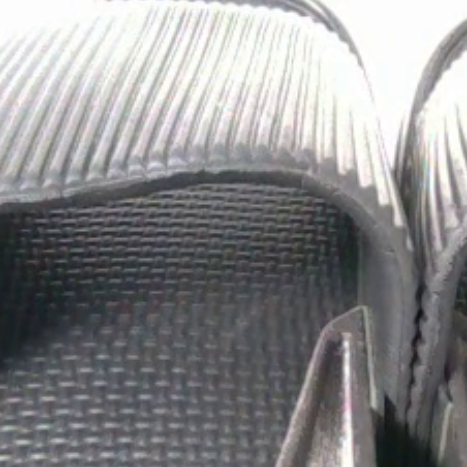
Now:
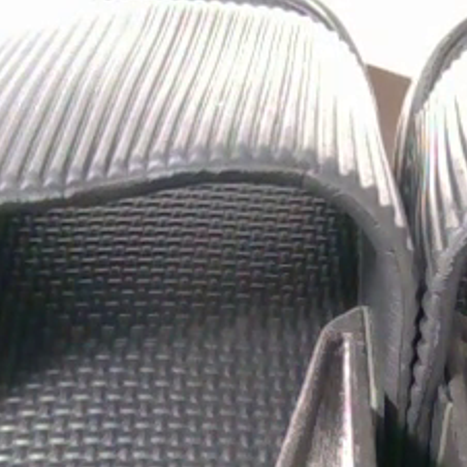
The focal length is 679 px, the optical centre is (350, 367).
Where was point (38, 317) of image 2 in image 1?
moved
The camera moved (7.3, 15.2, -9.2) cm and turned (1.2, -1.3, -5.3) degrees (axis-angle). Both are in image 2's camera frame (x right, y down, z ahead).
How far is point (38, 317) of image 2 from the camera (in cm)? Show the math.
Match in image 1: it moved, so can't triangulate
Estimated depth ≈ 17.6 cm
